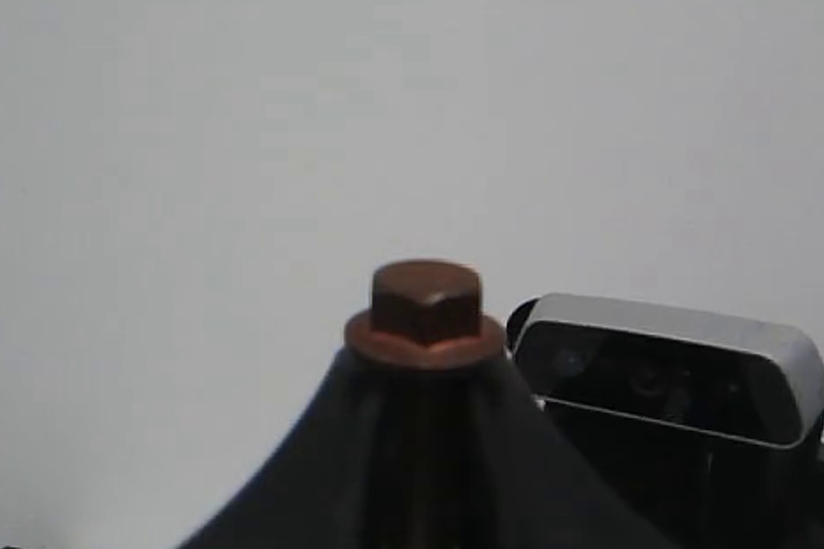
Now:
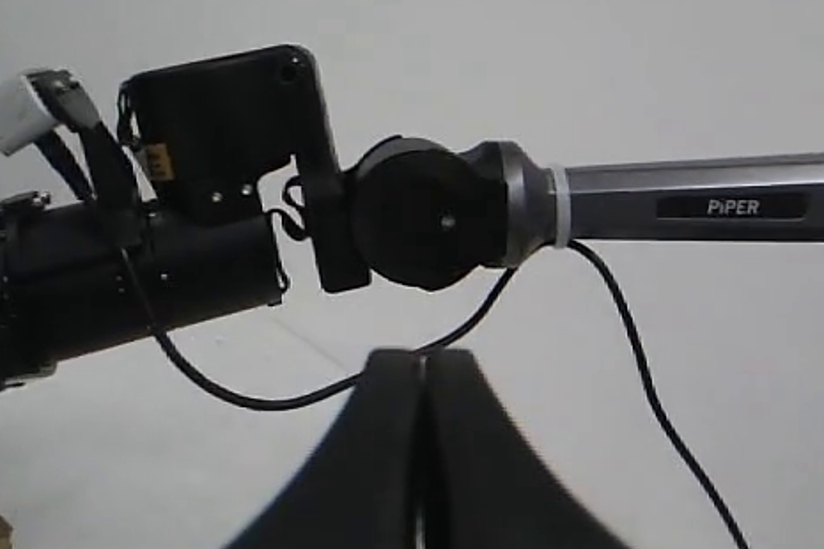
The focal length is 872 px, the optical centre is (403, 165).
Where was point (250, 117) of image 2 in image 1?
moved
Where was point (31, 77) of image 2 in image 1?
moved
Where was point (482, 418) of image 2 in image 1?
on the gripper
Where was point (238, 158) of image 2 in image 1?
moved
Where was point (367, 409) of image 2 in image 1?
on the gripper
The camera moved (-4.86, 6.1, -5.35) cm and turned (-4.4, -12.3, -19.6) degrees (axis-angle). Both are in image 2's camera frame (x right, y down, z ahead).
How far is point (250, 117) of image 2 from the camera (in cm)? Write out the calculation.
In image 1: it moved, so can't triangulate
Depth by eye ≈ 33.0 cm
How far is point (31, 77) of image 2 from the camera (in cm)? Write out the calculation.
In image 1: it moved, so can't triangulate
Depth by eye ≈ 32.9 cm
